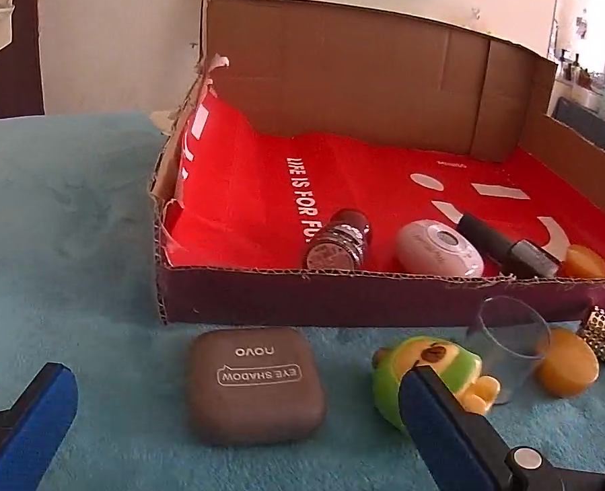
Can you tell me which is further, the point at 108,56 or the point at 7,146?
the point at 108,56

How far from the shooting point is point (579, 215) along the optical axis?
32.4 centimetres

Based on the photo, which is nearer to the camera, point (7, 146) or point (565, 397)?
point (565, 397)

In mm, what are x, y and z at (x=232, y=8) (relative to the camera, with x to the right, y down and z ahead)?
(-54, -211, 321)

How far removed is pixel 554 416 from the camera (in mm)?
159

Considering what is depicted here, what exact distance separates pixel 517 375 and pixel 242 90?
1.060 feet

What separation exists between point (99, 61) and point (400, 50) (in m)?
1.13

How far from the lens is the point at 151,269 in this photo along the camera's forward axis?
8.13 inches

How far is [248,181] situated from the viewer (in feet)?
0.93

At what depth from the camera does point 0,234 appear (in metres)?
0.21

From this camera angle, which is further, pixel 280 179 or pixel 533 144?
pixel 533 144

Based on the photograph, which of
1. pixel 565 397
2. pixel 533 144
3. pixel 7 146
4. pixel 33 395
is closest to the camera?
pixel 33 395

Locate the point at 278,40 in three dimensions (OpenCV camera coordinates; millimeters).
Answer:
(-16, -185, 343)

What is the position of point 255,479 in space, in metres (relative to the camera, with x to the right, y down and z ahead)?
(-0.013, 0.078, 0.122)

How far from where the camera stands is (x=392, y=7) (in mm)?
1111

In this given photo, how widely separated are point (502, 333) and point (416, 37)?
0.976ft

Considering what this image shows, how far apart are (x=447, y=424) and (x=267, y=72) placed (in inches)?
13.53

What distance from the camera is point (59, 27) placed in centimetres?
103.5

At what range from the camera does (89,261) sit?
8.04 inches

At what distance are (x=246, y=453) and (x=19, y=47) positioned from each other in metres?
1.32

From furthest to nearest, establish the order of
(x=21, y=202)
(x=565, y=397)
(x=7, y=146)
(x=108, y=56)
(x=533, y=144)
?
1. (x=108, y=56)
2. (x=533, y=144)
3. (x=7, y=146)
4. (x=21, y=202)
5. (x=565, y=397)

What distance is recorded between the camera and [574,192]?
338 millimetres

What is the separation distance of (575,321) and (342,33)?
0.990 feet
